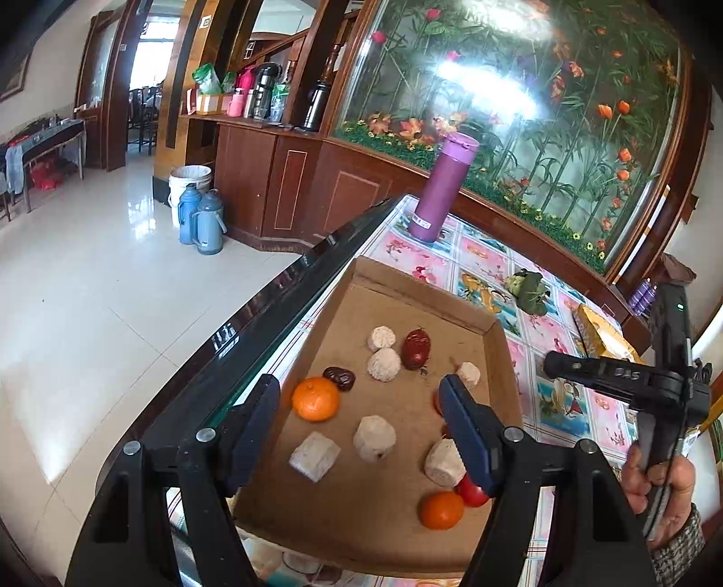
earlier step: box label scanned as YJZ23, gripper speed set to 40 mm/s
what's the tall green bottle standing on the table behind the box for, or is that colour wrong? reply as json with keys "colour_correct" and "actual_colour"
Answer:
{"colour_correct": false, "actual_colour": "purple"}
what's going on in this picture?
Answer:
a black gripper is held over a shallow cardboard box of fruit and pale chunks on a table with a colourful patterned cloth, in a room with a shiny tiled floor and a big floral glass display.
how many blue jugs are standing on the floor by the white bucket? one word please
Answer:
two
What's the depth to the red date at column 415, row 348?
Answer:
10.4 inches
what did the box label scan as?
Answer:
the box label scanned as YJZ23.
